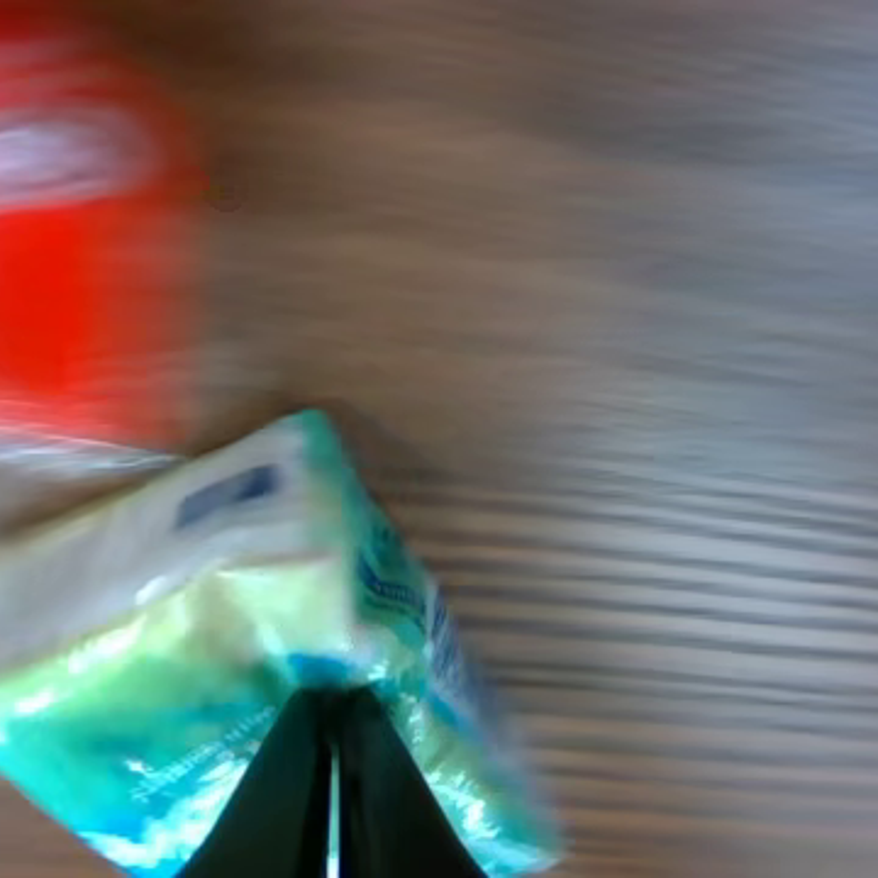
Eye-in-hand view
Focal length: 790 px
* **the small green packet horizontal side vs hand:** Left
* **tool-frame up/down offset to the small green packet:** Up by 1.9 centimeters
